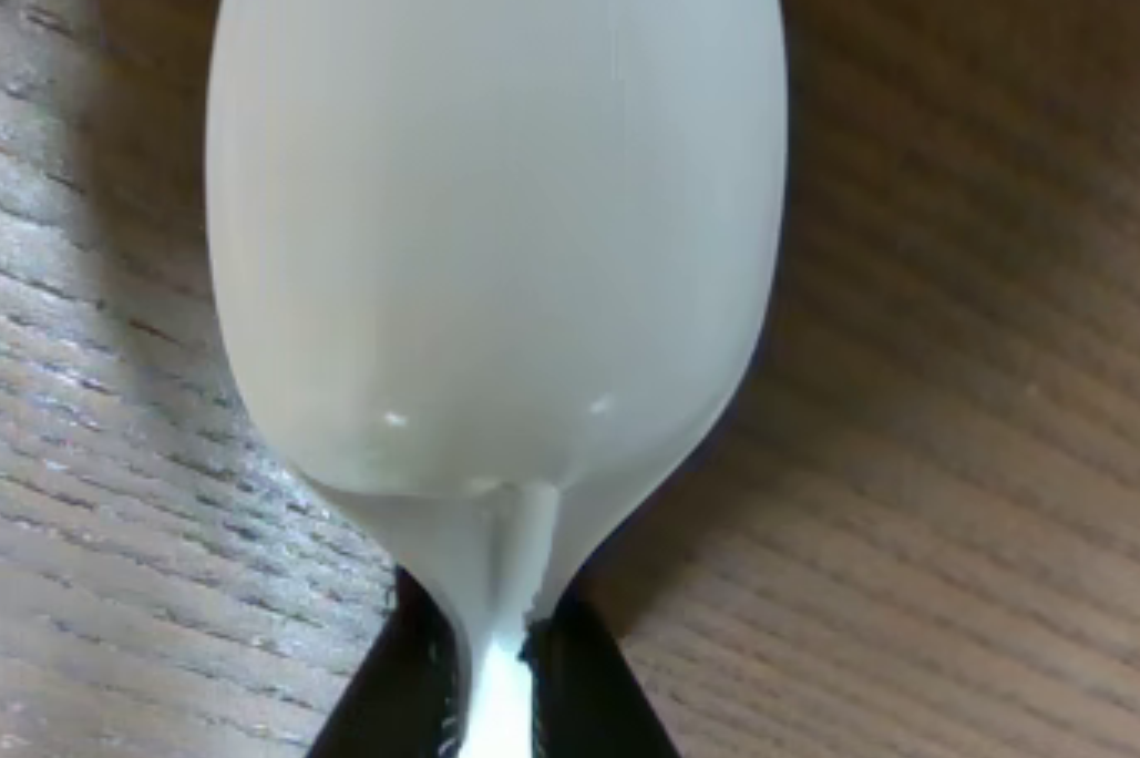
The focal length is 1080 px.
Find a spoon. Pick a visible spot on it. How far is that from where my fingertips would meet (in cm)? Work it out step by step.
Where the fingertips would meet: pixel (468, 657), depth ≈ 9.5 cm
Spoon: pixel (496, 101), depth ≈ 6.7 cm
Ahead = object depth - fingertip depth = 6.7 - 9.5 = -2.8 cm
Right of the fingertips ≈ 0.2 cm
Down from the fingertips ≈ -4.4 cm
Total distance = √(ahead² + right² + down²) = √((-2.8)² + 0.2² + (-4.4)²) = 5.2 cm
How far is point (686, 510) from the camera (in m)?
0.09
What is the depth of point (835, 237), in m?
0.07
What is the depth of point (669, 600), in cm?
9.3
